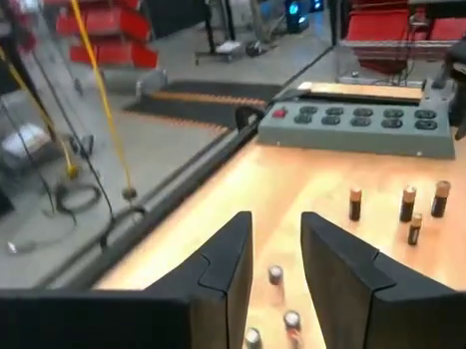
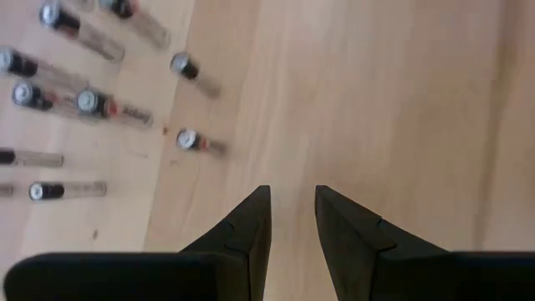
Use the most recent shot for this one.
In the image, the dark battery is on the left.
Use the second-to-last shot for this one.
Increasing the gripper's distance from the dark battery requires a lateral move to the left.
